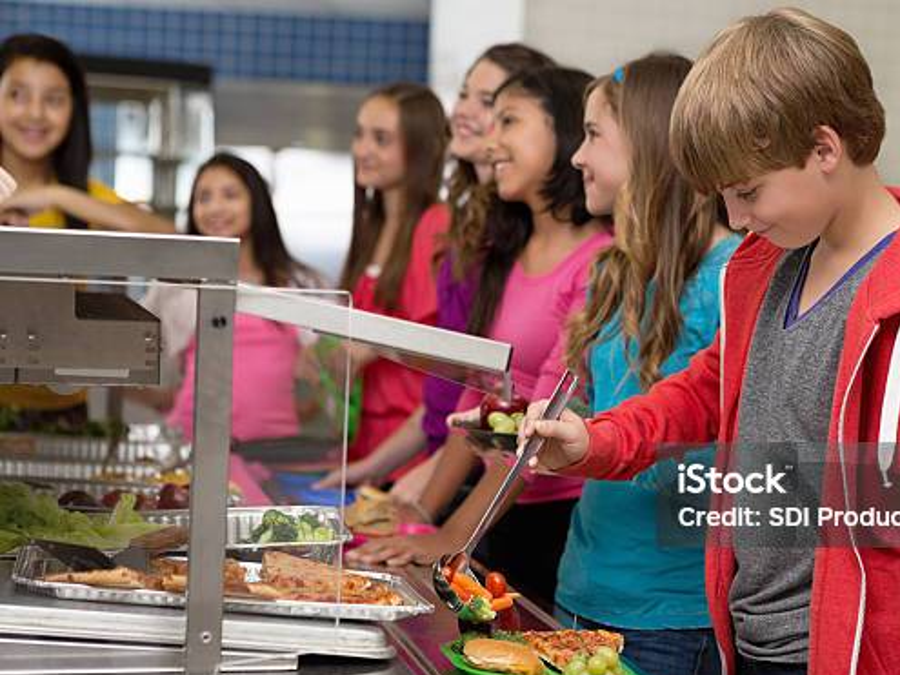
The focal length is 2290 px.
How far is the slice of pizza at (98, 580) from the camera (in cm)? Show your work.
Opposite edges: (44, 578), (149, 578)
Actual size ~ 12.1 cm
Apparent size = 149 - 44 = 105 px
Depth = focal length * actual size / apparent size = 2290 * 12.1 / 105 = 263.9 cm
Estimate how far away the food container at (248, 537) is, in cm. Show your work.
Opposite edges: (147, 520), (344, 520)
Actual size ~ 24.3 cm
Apparent size = 344 - 147 = 197 px
Depth = focal length * actual size / apparent size = 2290 * 24.3 / 197 = 282.5 cm
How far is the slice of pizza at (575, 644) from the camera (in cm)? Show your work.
Opposite edges: (530, 644), (623, 637)
Actual size ~ 11.7 cm
Apparent size = sqrt((623 - 530)**2 + (644 - 637)**2) = 93 px
Depth = focal length * actual size / apparent size = 2290 * 11.7 / 93 = 288.1 cm
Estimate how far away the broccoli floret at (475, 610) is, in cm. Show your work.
Opposite edges: (458, 613), (496, 613)
Actual size ~ 5.0 cm
Apparent size = 496 - 458 = 38 px
Depth = focal length * actual size / apparent size = 2290 * 5.0 / 38 = 301.3 cm
